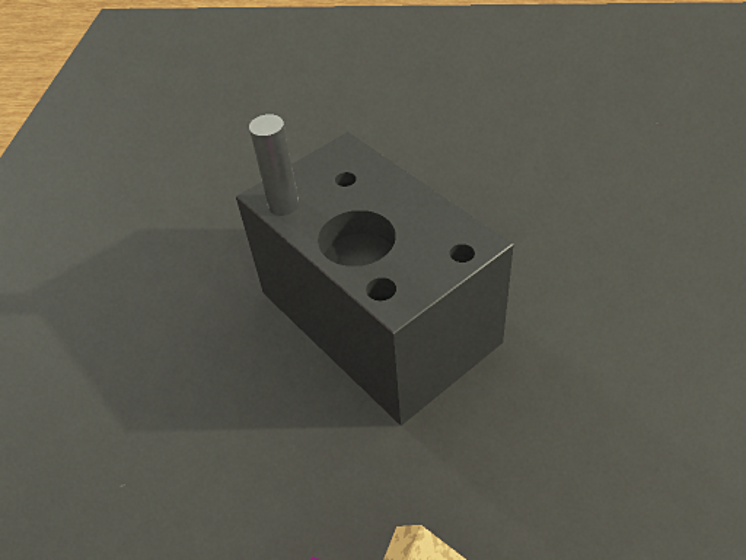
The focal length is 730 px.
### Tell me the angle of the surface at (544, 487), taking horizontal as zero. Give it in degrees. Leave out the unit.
0

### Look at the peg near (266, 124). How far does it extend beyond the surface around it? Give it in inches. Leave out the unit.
1.7

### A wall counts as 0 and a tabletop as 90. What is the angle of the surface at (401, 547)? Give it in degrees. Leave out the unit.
44

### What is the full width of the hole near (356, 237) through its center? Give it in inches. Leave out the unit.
1.3

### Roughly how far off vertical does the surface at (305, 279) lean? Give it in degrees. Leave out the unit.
0

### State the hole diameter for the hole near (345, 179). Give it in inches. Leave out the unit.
0.4

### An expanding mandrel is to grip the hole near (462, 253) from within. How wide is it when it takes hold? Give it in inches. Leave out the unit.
0.4

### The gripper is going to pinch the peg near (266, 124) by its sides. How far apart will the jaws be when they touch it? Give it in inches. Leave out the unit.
0.6

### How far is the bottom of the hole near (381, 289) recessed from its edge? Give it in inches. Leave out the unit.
0.5

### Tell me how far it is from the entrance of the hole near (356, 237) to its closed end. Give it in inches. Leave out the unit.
0.6

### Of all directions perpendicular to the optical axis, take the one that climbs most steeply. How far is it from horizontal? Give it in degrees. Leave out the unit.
41

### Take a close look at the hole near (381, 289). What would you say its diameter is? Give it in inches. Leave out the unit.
0.5

